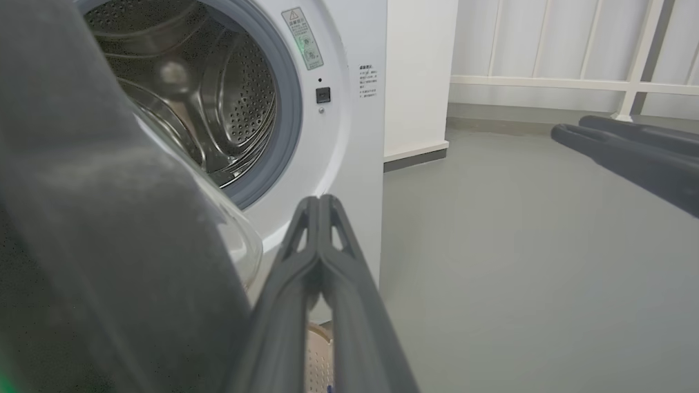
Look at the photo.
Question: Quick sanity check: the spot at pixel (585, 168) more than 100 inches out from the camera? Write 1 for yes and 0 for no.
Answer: 0

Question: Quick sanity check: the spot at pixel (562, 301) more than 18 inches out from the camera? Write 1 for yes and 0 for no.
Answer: 1

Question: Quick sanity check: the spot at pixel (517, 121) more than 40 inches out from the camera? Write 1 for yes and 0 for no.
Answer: 1

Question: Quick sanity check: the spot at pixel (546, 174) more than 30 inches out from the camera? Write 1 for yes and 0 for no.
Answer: 1

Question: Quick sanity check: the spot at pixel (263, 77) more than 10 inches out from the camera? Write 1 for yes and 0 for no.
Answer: 1

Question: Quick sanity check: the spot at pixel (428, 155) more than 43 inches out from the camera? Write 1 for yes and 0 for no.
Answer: 1

